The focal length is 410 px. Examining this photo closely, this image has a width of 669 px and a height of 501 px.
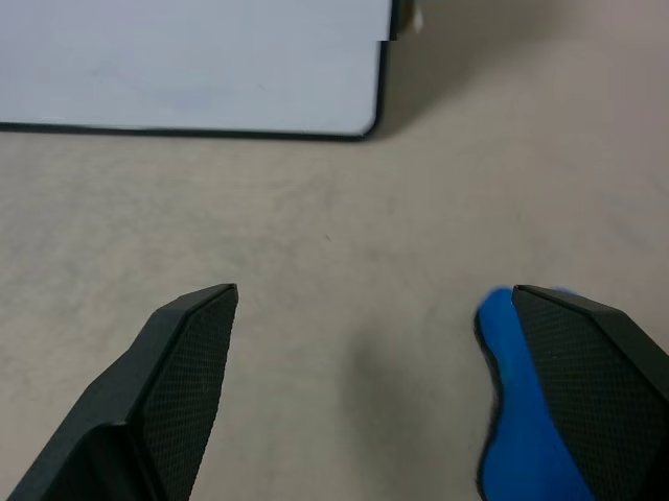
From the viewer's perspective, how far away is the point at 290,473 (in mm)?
130

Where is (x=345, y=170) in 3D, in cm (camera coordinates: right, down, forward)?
(0.8, -3.7, 19.1)

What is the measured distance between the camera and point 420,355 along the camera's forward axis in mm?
149

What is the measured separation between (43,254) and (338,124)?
0.142 metres

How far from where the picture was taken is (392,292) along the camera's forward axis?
162 mm

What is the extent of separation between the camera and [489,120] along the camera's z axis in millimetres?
202

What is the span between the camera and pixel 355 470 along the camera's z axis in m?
0.131

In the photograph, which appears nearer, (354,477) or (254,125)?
(354,477)

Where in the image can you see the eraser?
(522, 411)

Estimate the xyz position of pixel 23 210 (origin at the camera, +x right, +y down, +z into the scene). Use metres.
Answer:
(-0.139, -0.018, 0.185)

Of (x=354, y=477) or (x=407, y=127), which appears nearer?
(x=354, y=477)

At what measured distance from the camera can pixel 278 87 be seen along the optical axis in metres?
0.186

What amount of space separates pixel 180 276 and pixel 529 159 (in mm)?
165

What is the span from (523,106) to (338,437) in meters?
0.179

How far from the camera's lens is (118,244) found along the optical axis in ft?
0.576

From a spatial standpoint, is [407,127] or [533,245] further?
[407,127]

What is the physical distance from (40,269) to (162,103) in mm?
91

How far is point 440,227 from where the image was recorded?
0.176 metres
